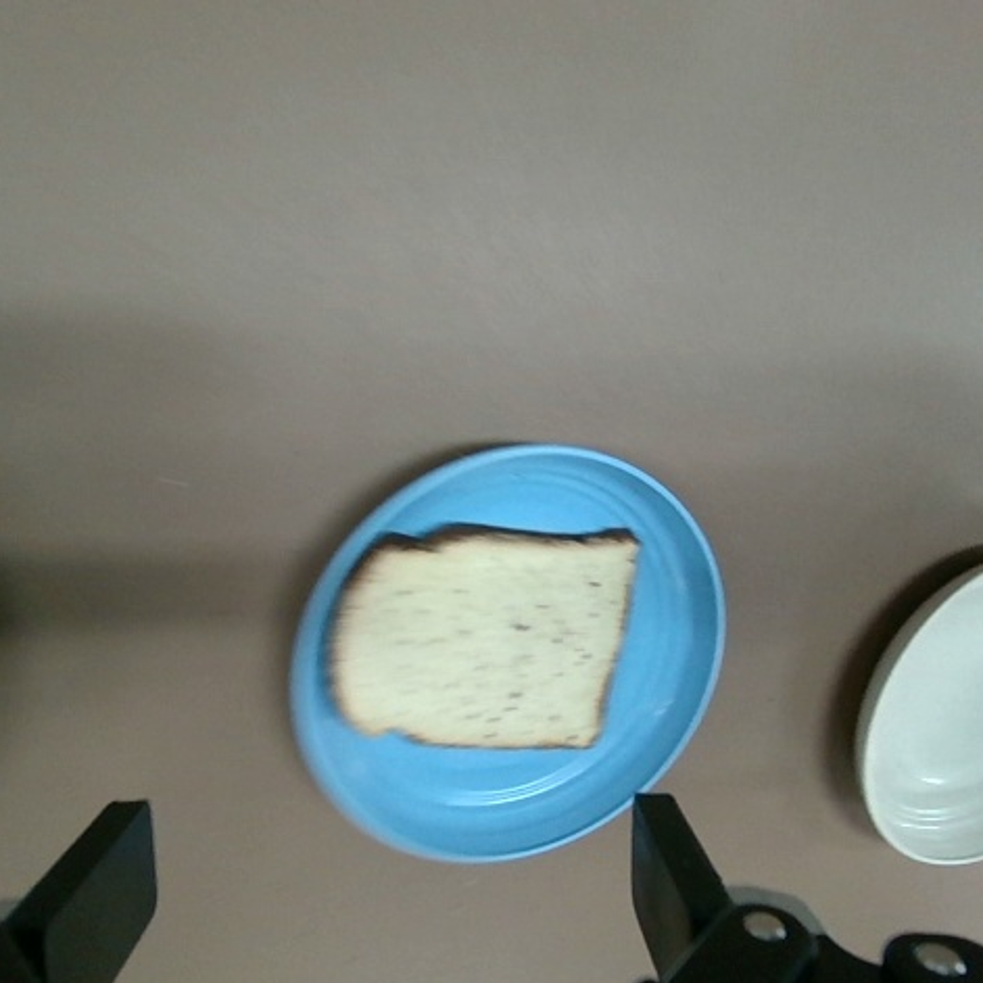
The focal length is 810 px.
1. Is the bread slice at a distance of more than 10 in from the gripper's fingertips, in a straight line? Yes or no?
No.
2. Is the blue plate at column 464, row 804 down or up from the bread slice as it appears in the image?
Down.
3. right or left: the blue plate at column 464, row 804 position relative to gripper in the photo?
Right.
